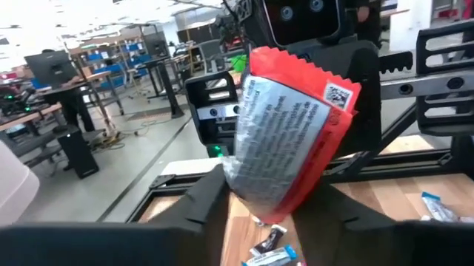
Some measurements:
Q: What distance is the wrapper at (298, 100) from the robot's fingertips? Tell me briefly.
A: The Euclidean distance from the gripper fingertips to the wrapper at (298, 100) is 52 mm.
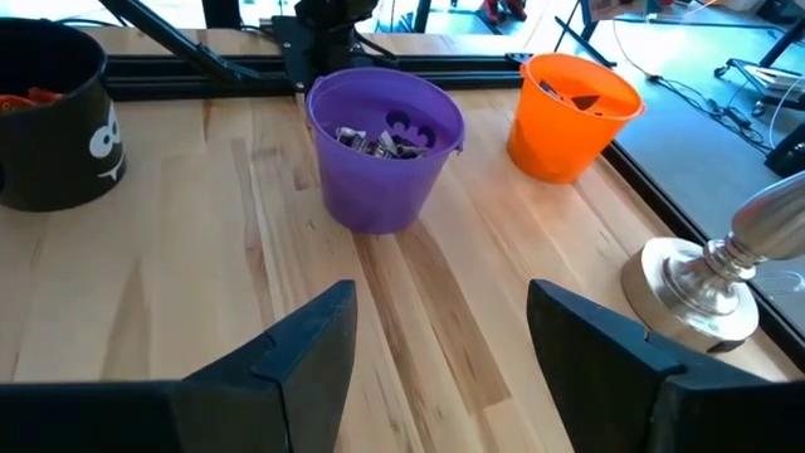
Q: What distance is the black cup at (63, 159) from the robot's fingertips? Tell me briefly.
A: The Euclidean distance from the gripper fingertips to the black cup at (63, 159) is 392 mm.
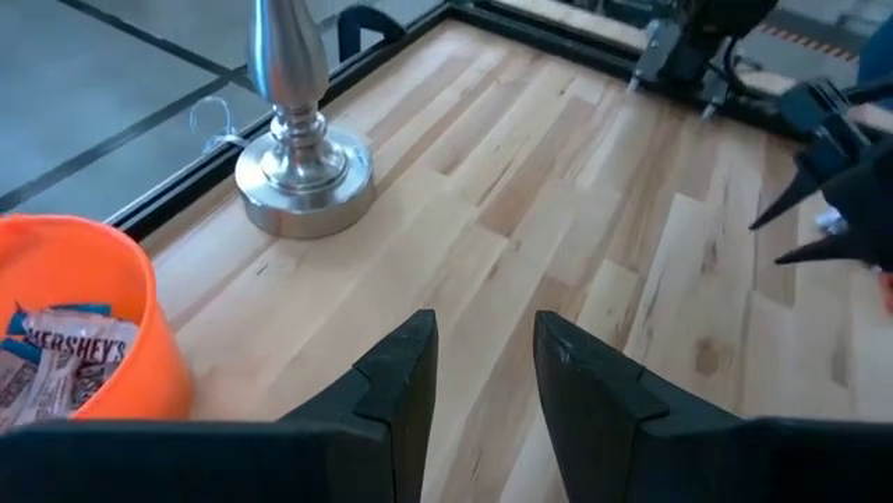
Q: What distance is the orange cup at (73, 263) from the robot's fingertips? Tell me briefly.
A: The Euclidean distance from the gripper fingertips to the orange cup at (73, 263) is 297 mm.
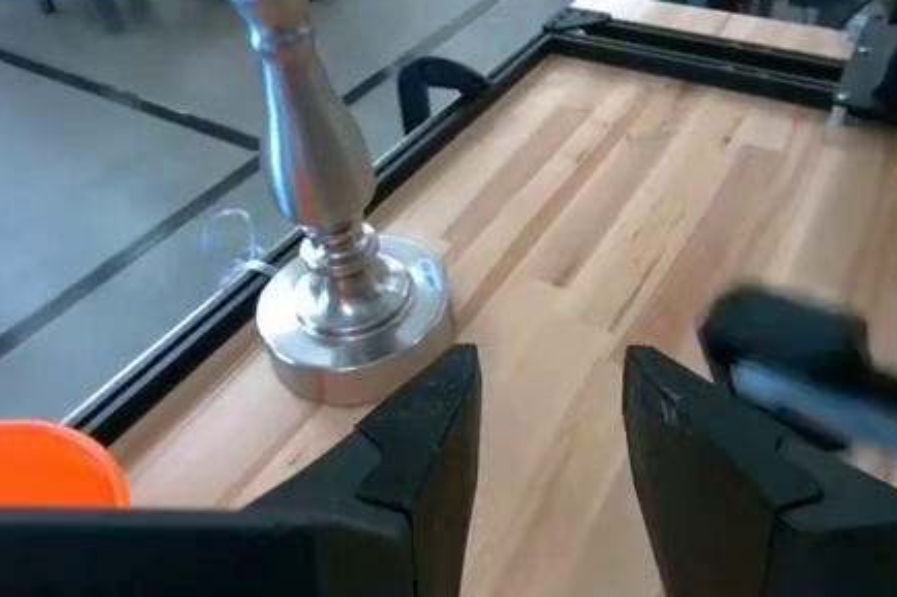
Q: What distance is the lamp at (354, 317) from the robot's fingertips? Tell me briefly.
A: The Euclidean distance from the gripper fingertips to the lamp at (354, 317) is 323 mm.
